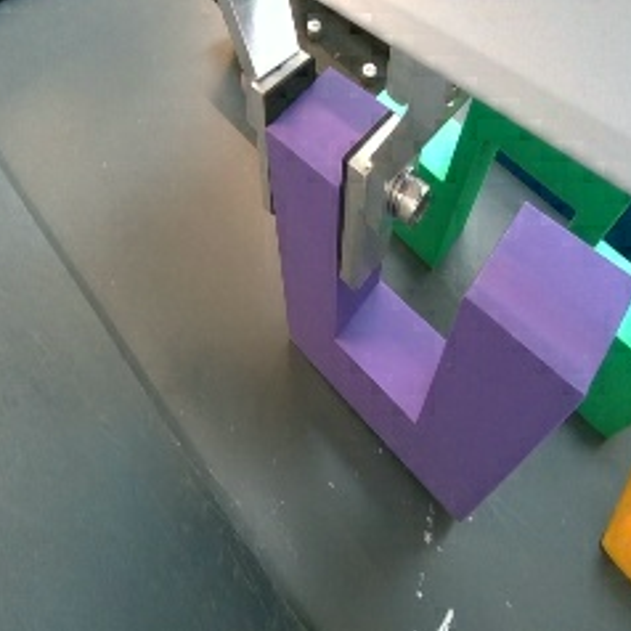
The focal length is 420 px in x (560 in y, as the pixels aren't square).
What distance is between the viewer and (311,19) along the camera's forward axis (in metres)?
0.29

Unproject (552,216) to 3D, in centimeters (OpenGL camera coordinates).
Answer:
(14.0, 4.4, -24.7)

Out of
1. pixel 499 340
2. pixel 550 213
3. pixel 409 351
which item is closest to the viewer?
pixel 499 340

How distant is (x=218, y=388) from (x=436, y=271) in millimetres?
125

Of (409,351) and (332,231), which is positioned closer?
(332,231)

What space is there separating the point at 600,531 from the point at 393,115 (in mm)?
164

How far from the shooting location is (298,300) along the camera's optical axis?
17.7 centimetres

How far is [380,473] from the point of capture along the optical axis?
0.19 meters

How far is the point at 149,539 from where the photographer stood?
142 mm

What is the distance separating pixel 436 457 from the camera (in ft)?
0.52

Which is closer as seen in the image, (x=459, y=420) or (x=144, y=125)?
(x=459, y=420)

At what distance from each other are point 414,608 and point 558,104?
0.507ft

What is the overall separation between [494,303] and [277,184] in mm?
74

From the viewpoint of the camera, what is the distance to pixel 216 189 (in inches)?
9.64

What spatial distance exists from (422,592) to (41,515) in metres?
0.14

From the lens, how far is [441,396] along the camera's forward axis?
13.5cm

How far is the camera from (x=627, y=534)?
0.17 metres

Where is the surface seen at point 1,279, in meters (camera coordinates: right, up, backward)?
(-0.141, 0.012, -0.179)

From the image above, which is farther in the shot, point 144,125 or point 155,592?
point 144,125

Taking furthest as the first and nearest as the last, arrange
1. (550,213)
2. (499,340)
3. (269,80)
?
(550,213) → (269,80) → (499,340)

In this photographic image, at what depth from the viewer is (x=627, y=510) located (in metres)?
0.18

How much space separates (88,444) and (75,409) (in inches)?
0.55

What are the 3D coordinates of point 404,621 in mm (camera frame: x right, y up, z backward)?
(36, -92, -167)
